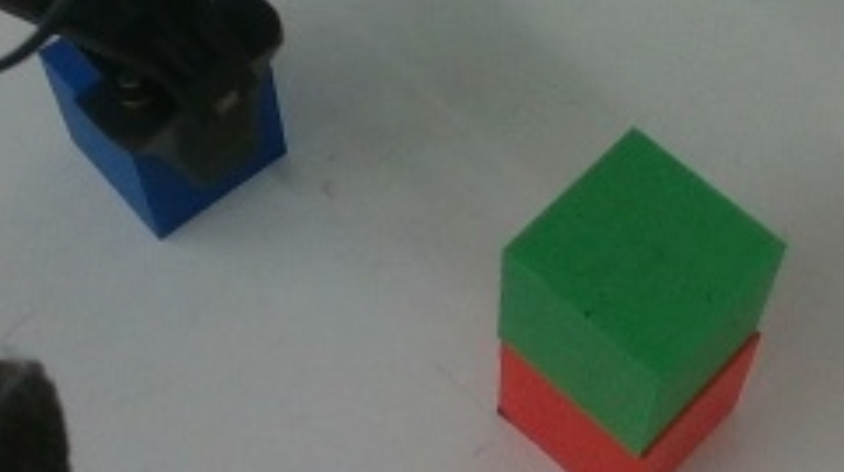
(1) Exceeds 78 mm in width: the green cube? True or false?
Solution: false
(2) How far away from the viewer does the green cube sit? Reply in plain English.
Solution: From the viewpoint of this photo, the green cube is 377 mm away.
